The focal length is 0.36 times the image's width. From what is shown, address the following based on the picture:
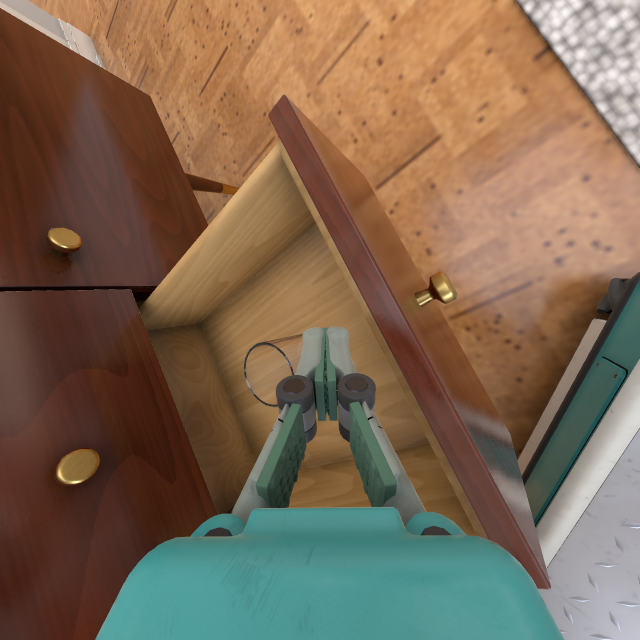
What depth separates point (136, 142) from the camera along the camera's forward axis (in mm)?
434

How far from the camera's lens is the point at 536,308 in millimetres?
455

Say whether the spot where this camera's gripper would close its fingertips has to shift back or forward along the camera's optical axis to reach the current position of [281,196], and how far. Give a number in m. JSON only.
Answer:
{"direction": "forward", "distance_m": 0.117}

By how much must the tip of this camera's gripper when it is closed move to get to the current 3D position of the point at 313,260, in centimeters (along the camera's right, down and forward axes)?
(-1.2, -10.1, 20.8)

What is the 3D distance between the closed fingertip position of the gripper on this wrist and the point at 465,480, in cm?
11.3

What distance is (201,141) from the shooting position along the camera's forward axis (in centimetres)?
83.4

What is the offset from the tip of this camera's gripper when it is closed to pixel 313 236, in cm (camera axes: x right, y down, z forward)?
(-1.2, -13.2, 20.4)

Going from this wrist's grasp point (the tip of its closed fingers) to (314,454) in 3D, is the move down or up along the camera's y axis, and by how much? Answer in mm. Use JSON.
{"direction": "down", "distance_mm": 182}

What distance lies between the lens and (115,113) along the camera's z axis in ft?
1.40

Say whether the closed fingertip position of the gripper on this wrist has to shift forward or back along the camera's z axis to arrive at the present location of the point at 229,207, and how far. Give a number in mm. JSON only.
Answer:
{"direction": "forward", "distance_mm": 102}

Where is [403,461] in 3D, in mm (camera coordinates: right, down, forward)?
(94, 159, 285)

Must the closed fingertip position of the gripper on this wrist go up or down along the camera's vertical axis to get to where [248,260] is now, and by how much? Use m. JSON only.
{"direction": "up", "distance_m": 0.101}

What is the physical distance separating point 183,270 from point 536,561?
370mm

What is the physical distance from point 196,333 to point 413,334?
1.395 feet

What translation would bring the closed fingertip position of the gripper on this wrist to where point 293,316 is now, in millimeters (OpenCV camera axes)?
(-42, -26, 237)

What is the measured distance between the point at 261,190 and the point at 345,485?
0.33m

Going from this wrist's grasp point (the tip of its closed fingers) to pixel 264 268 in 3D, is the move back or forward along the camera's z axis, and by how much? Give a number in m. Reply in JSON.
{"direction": "forward", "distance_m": 0.253}

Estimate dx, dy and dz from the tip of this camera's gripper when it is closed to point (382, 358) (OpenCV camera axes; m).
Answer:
(0.073, 0.026, 0.176)

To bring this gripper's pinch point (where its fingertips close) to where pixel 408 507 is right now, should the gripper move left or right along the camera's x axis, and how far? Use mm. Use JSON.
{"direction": "right", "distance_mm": 20}

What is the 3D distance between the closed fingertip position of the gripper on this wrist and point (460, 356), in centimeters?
18.2
